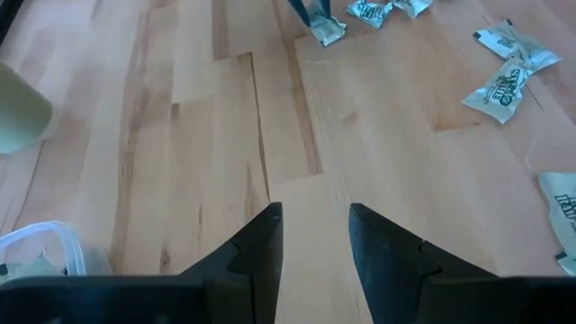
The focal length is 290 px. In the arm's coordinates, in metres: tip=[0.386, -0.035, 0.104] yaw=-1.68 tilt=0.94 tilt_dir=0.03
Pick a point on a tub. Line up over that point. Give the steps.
Tub: at (54, 247)
Spot straight below the gripper: (334, 273)
Offset right in the picture: about -0.226 m
Offset up in the picture: about 0.030 m
Picture right, in the arm's axes = (cos(yaw), sin(yaw)) = (cos(-1.68), sin(-1.68)) = (-0.109, -0.994)
Picture up, in the arm's axes = (-sin(yaw), cos(yaw)) = (0.994, -0.109)
Move = offset right * picture right + offset up * picture up = -0.226 * (-0.109, -0.994) + 0.030 * (0.994, -0.109) = (0.054, 0.221) m
New position = tip + move = (0.386, -0.035) + (0.054, 0.221) = (0.440, 0.186) m
Distance to move = sqrt(0.054^2 + 0.221^2) = 0.228 m
Lined up before the move (within 0.02 m)? 0.228 >= 0.02, so no
